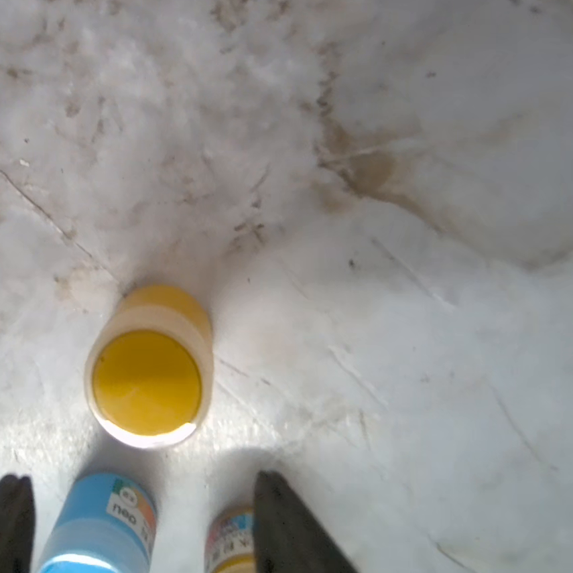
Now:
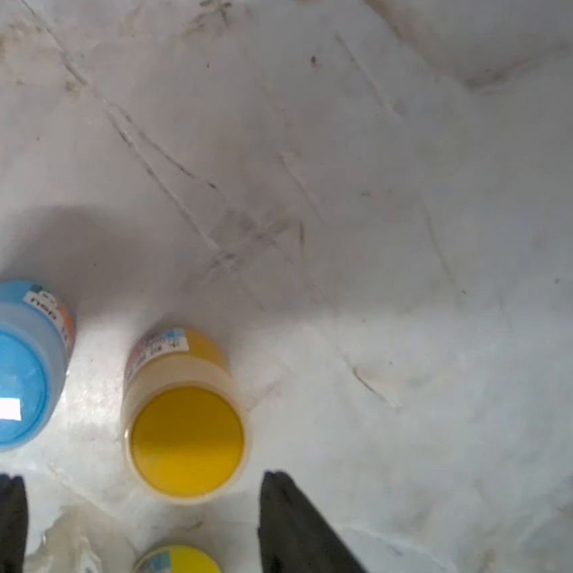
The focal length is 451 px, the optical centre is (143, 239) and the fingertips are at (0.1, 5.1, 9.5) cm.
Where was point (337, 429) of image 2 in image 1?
out of view
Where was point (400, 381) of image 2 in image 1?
[492, 556]
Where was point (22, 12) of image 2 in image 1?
[81, 256]
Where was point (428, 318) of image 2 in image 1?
[515, 495]
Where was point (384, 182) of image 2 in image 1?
[444, 367]
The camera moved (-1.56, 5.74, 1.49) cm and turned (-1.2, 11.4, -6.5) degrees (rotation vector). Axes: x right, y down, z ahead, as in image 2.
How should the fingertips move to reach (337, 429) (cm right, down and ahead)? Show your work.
In image 1: out of view, so can't triangulate
Depth ≈ 15.1 cm
Right of the camera ≈ 6.5 cm
Down from the camera ≈ 6.0 cm
From the fingertips = (right, down, depth) - fingertips = (6.5, 6.0, 15.1) - (0.1, 5.1, 9.5) = (6.4, 0.9, 5.6) cm
Between the fingers? no
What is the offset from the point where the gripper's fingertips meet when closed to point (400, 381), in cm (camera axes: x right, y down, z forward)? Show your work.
In image 1: (492, 556)
Lens distortion: small
With the camera's turn undone = (492, 556) rotated by (1.2, -11.4, 6.5) degrees = (332, 536)
Parallax in y = 536 - 381 = 155 px
Pixels from centre = 536 - 239 = 297 px
Depth = (focal length * move down - pixels from centre * move ahead) / parallax = (451 * 5.74 - 297 * 1.49) / 155 = (2588.74 - 442.53) / 155 = 2146.21 / 155 = 13.8 cm
Right of the camera ≈ 7.8 cm
Down from the camera ≈ 4.1 cm
From the fingertips = (right, down, depth) - fingertips = (7.8, 4.1, 13.8) - (0.1, 5.1, 9.5) = (7.7, -1.0, 4.3) cm
Between the fingers? no
